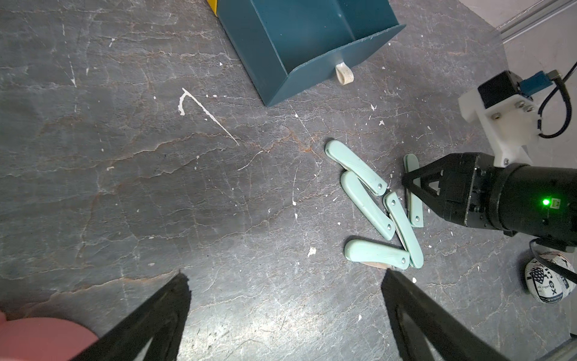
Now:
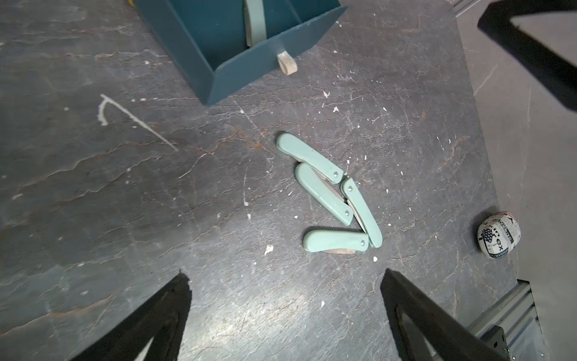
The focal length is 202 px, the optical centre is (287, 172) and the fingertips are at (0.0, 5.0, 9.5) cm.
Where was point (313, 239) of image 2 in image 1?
[354, 248]
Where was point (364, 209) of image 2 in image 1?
[405, 225]
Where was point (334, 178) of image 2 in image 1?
[378, 190]
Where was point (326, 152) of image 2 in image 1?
[370, 163]
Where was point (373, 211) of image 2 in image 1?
[414, 229]
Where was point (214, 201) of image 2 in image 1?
[266, 196]
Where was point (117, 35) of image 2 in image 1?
[200, 39]
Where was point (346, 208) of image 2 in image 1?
[388, 221]
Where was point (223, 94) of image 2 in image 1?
[284, 97]
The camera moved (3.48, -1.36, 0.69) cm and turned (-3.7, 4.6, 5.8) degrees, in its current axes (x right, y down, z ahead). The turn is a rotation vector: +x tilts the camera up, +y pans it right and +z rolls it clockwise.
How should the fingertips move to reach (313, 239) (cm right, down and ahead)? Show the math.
Same point in image 1: (354, 248)
Lens distortion: small
Without the rotation = (354, 248) rotated by (3.7, -4.6, -5.8) degrees = (342, 226)
Parallax in x = 342 − 313 = 29 px
Pixels from centre = 342 − 287 = 55 px
Depth = (focal length × move right − pixels from centre × move ahead) / parallax = (202 × 3.48 − 55 × 0.69) / 29 = (702.96 − 37.95) / 29 = 665.01 / 29 = 22.9 cm
Right of the camera ≈ 2.9 cm
Down from the camera ≈ 7.0 cm
From the fingertips = (right, down, depth) − fingertips = (2.9, 7.0, 22.9) − (0.0, 5.0, 9.5) = (2.9, 2.0, 13.4) cm
Between the fingers? no
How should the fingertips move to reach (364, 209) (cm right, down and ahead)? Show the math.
Same point in image 1: (405, 225)
Lens distortion: small
Without the rotation = (405, 225) rotated by (3.7, -4.6, -5.8) degrees = (387, 199)
Parallax in x = 387 − 364 = 23 px
Pixels from centre = 387 − 287 = 100 px
Depth = (focal length × move right − pixels from centre × move ahead) / parallax = (202 × 3.48 − 100 × 0.69) / 23 = (702.96 − 69) / 23 = 633.96 / 23 = 27.6 cm
Right of the camera ≈ 10.4 cm
Down from the camera ≈ 4.6 cm
From the fingertips = (right, down, depth) − fingertips = (10.4, 4.6, 27.6) − (0.0, 5.0, 9.5) = (10.4, -0.4, 18.1) cm
Between the fingers? no
